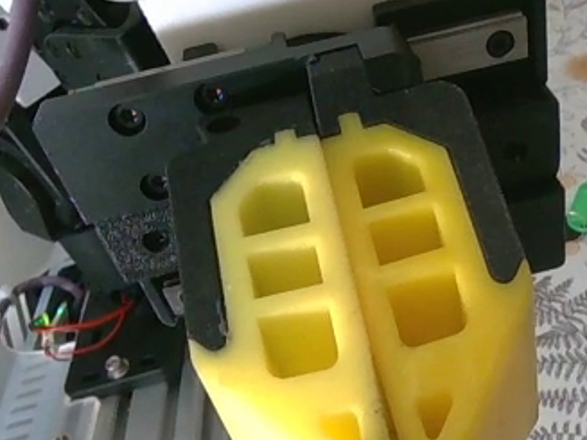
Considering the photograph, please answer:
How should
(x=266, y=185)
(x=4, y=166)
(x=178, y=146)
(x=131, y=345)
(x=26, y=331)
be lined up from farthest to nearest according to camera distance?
1. (x=26, y=331)
2. (x=131, y=345)
3. (x=4, y=166)
4. (x=178, y=146)
5. (x=266, y=185)

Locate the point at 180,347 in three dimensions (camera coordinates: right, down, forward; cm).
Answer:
(-6.4, 7.4, 41.7)

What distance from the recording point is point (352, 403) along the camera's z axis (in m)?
0.09

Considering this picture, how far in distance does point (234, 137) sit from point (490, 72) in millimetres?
57

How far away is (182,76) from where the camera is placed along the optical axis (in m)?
0.14

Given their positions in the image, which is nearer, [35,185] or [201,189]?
[201,189]

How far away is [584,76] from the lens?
498mm

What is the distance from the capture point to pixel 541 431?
0.30m

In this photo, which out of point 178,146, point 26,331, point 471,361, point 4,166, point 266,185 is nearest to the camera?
point 471,361

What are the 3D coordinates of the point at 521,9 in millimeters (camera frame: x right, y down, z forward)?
(46, -43, 140)

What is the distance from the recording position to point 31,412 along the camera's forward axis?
43.2 cm

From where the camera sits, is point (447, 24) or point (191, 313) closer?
point (191, 313)

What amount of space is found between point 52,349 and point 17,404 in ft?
0.12

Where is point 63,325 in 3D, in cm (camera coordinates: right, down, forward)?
(-13.8, 6.5, 44.8)

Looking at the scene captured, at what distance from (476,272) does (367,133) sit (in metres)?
0.03

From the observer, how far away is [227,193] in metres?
0.12

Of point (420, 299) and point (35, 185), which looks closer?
point (420, 299)

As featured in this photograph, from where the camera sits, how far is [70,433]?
1.334 feet

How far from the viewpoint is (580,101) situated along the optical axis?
47.6 cm

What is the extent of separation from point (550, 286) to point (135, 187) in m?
0.28

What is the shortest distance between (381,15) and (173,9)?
0.04 m

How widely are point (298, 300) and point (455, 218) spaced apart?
0.03 m

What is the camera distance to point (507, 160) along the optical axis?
0.15 m
